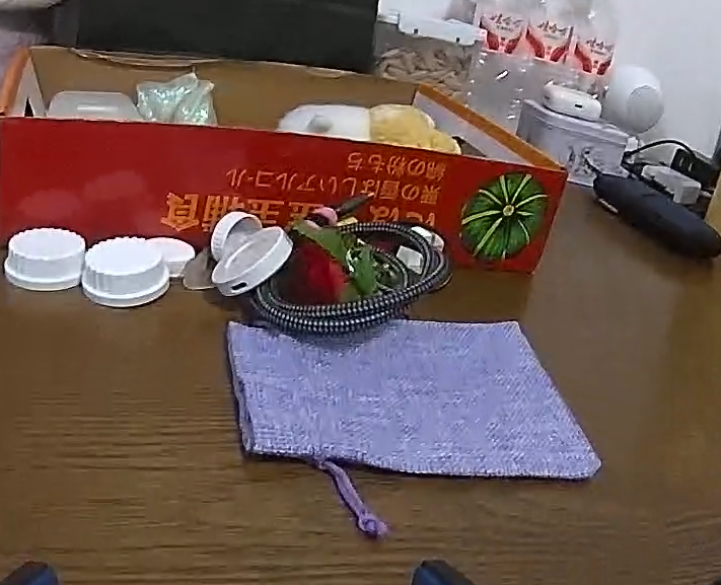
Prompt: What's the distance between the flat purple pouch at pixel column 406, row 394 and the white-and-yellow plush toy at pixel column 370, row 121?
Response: The straight-line distance between the flat purple pouch at pixel column 406, row 394 and the white-and-yellow plush toy at pixel column 370, row 121 is 302 mm.

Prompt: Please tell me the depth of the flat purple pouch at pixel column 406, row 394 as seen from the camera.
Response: From the lens, the flat purple pouch at pixel column 406, row 394 is about 304 mm away.

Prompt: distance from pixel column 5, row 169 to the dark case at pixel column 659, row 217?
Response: The straight-line distance between pixel column 5, row 169 and the dark case at pixel column 659, row 217 is 521 mm.

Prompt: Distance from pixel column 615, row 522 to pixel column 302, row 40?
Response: Pixel column 302, row 40 and pixel column 615, row 522 sit about 498 mm from each other.

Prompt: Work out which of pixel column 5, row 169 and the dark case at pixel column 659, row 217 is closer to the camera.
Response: Looking at pixel column 5, row 169 and the dark case at pixel column 659, row 217, what sits nearer the lens is pixel column 5, row 169.

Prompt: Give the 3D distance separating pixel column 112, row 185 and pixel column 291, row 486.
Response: Straight-line distance, pixel column 112, row 185 to pixel column 291, row 486: 191 mm.

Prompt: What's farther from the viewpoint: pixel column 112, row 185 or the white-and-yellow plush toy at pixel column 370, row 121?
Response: Comparing how far pixel column 112, row 185 and the white-and-yellow plush toy at pixel column 370, row 121 are from the camera, the farther is the white-and-yellow plush toy at pixel column 370, row 121.

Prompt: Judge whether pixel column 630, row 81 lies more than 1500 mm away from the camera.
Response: Nope.

